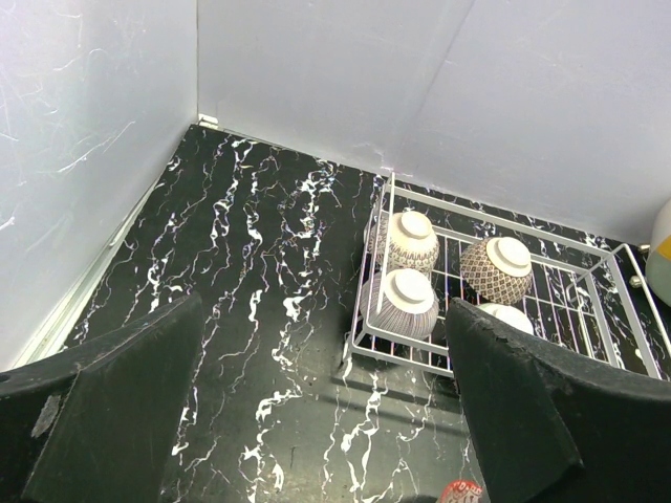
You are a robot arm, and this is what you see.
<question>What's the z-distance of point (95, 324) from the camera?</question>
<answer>0.502 metres</answer>
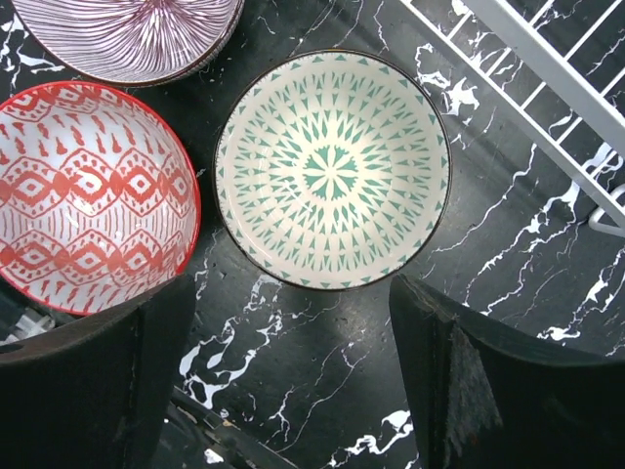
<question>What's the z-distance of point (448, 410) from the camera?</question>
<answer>0.091 metres</answer>
